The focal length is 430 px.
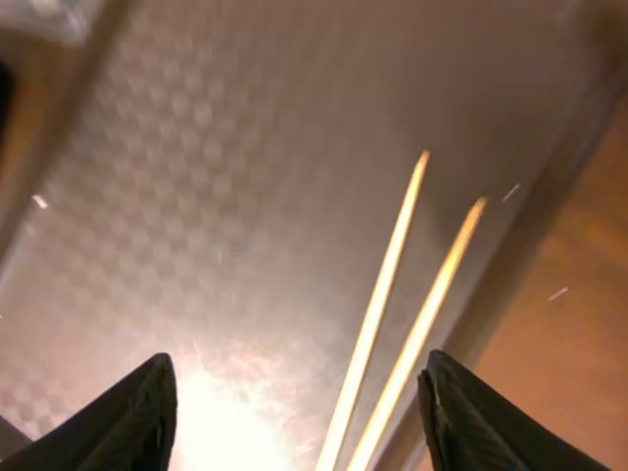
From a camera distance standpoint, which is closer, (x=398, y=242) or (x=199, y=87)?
(x=398, y=242)

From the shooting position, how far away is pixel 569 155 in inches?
8.97

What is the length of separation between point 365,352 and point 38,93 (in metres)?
0.278

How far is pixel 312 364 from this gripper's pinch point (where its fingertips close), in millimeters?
155

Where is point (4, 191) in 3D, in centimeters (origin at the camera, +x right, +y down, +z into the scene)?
(-21.7, -3.1, 28.4)

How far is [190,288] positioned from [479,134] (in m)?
0.190

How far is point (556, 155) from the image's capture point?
0.229 meters

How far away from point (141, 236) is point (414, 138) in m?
0.176

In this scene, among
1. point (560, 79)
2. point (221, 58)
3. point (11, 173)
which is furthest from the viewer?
point (11, 173)

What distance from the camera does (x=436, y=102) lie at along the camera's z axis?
240 mm

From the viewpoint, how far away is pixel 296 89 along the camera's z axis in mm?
253

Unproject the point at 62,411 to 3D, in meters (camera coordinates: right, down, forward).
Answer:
(-0.166, 0.116, 0.269)

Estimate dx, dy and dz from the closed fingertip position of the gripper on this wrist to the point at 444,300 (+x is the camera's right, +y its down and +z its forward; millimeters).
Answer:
(76, 1, 139)

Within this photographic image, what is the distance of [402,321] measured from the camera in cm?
23.8

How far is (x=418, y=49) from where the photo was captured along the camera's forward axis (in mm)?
242

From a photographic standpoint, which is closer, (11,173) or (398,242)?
(398,242)

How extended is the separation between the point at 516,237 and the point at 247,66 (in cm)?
18.3

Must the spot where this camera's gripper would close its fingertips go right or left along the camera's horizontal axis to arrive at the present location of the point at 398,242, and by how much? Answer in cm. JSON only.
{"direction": "right", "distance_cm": 5.2}

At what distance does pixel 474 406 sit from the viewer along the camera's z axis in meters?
0.071

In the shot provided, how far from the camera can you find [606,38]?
0.227 metres

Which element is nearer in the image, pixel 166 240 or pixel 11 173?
pixel 166 240

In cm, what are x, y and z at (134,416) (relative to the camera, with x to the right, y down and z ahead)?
(-3.0, 3.0, 6.9)

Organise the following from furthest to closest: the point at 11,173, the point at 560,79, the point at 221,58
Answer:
the point at 11,173 → the point at 221,58 → the point at 560,79

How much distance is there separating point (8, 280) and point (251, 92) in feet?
0.691

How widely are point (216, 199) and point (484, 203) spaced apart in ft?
0.505

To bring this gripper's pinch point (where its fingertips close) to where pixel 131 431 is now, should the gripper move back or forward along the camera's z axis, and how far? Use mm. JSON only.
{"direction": "back", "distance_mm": 26}

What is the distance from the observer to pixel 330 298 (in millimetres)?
245
